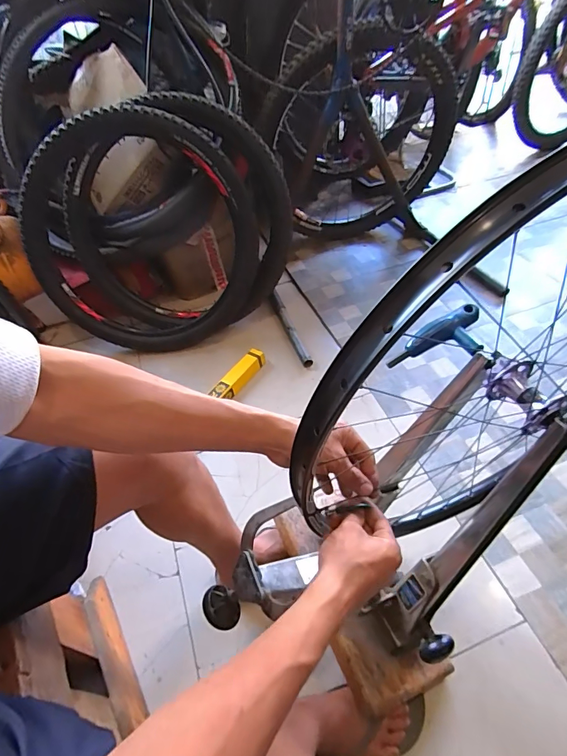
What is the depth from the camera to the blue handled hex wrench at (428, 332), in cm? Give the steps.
Opposite edges: (386, 364), (482, 348)
True span across the view ~ 13.2 cm
Span in pixels = sqrt((482 - 386)**2 + (364 - 348)**2) = 97 px
Focal length ~ 420 px
Depth = focal length * true span / span in pixels = 420 * 13.2 / 97 = 57.2 cm
